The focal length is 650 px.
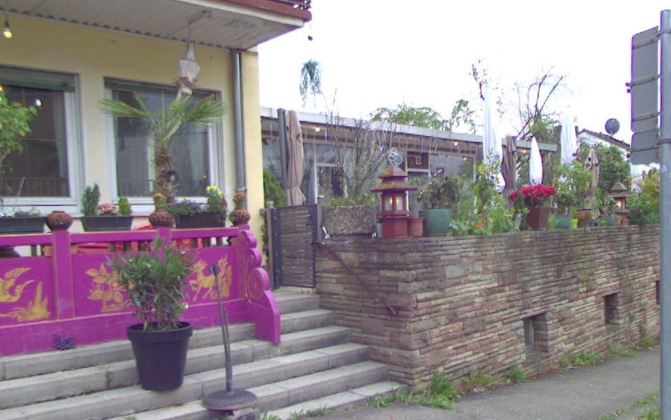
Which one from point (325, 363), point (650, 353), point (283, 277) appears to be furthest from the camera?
point (650, 353)

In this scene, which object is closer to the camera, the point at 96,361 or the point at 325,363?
the point at 96,361

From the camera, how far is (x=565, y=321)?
955cm

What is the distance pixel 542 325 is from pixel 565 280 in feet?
2.71

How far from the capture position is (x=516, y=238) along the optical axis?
8537 mm

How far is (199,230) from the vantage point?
673 cm

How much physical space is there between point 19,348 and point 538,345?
6.83m

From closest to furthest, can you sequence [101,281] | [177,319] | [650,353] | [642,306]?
[177,319] → [101,281] → [650,353] → [642,306]

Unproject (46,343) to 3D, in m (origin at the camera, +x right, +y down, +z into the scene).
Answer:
(-2.56, 1.13, 5.65)

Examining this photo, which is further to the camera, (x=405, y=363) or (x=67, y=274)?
(x=405, y=363)

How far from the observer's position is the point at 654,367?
31.4ft

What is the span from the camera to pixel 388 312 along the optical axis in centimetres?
700

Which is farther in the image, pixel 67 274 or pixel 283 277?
pixel 283 277

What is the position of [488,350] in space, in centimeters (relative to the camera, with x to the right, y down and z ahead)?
(186, 164, 781)

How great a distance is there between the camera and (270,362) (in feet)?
20.9

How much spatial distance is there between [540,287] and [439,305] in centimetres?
256

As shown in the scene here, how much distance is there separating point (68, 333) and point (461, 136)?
43.4ft

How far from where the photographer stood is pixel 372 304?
7.23 metres

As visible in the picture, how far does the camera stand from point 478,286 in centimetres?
775

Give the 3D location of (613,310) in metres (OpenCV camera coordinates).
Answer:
(4.96, 1.74, 11.58)

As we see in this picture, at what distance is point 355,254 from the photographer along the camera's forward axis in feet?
24.3

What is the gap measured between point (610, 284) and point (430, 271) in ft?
18.1

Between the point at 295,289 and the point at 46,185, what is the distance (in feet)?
10.7
